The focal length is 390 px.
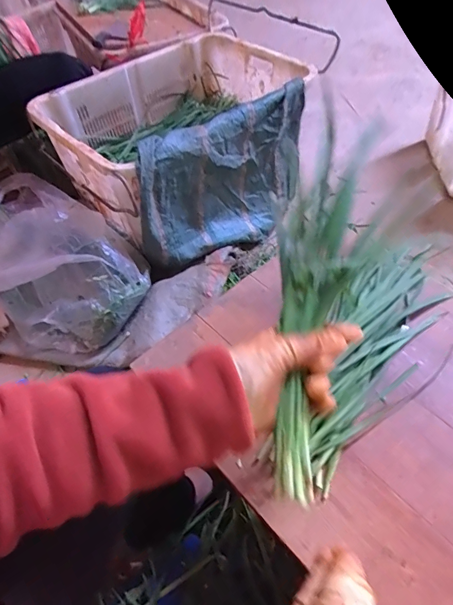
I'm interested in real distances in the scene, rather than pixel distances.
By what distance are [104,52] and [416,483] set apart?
4.237 ft

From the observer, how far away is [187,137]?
2.832 feet

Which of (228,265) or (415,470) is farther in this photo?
(228,265)

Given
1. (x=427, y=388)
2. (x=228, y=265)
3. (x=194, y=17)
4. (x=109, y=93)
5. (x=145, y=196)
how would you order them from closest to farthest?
(x=427, y=388)
(x=145, y=196)
(x=228, y=265)
(x=109, y=93)
(x=194, y=17)

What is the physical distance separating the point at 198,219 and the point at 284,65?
0.529m

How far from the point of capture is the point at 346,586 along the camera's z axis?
10.58 inches

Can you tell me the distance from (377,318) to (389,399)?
0.108 metres

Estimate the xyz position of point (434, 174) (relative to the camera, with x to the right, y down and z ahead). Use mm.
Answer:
(696, -428, 1313)

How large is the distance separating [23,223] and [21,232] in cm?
2.8

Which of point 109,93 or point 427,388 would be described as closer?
point 427,388

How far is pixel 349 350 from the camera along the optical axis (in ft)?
1.585

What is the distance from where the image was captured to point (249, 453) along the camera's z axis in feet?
1.450

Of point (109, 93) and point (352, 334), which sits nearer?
point (352, 334)

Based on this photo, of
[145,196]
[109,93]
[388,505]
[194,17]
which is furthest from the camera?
[194,17]

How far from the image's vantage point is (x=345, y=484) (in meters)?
0.422

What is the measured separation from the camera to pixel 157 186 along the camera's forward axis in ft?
2.796

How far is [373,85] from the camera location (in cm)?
171.3

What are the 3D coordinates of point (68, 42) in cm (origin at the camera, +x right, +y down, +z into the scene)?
(-58.1, -95.3, 144.1)

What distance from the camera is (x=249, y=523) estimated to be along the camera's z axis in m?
0.658

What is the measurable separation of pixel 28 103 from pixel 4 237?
0.349 meters

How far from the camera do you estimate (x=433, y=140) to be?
1.367 meters

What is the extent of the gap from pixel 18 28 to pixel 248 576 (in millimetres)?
1410

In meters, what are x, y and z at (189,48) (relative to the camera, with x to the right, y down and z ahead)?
(-0.111, -0.769, 1.190)
